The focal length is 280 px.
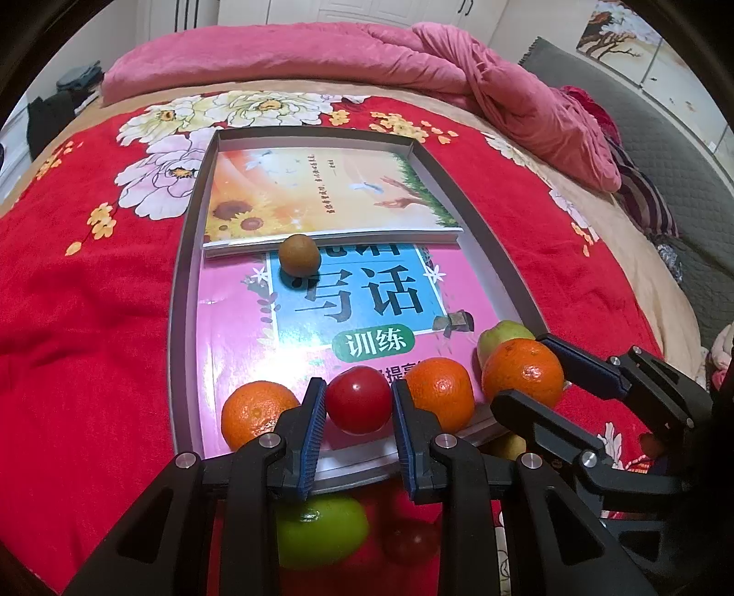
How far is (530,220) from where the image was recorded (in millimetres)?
286

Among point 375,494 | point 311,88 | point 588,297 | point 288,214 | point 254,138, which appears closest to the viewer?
point 375,494

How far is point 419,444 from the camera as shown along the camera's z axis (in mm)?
78

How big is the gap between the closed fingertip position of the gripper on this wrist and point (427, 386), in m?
0.031

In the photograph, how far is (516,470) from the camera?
0.063 meters

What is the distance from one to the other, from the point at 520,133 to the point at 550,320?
532 millimetres

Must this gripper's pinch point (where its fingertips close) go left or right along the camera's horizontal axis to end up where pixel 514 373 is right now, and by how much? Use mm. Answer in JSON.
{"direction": "right", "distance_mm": 66}

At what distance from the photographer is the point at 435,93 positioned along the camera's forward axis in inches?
21.82

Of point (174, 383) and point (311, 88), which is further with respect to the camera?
point (311, 88)

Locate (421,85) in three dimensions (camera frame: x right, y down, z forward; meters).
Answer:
(0.148, -0.567, 0.520)

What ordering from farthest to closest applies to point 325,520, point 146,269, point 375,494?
point 146,269
point 375,494
point 325,520

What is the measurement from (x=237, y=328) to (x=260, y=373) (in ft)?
0.098

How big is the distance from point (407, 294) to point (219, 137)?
0.239 m

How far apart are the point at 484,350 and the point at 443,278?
0.070 m

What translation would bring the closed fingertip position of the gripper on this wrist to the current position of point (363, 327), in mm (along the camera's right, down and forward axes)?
(1, -27, 39)

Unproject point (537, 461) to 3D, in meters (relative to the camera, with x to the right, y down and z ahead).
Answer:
(0.050, 0.042, 0.061)

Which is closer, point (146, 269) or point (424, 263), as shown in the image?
point (146, 269)

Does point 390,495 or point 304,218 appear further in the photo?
point 304,218

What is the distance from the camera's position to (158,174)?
19.2 centimetres

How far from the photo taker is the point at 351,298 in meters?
0.179

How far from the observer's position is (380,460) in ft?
0.430

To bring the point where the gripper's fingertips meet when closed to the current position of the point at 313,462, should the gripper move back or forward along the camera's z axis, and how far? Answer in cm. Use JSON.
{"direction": "back", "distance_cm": 4.9}

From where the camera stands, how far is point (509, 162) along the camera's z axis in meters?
0.360

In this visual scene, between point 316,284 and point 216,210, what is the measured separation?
0.098 m

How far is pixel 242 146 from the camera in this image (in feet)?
0.748

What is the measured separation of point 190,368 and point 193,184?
0.579 feet

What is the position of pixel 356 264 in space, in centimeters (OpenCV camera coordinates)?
(-0.4, -3.4, 19.3)
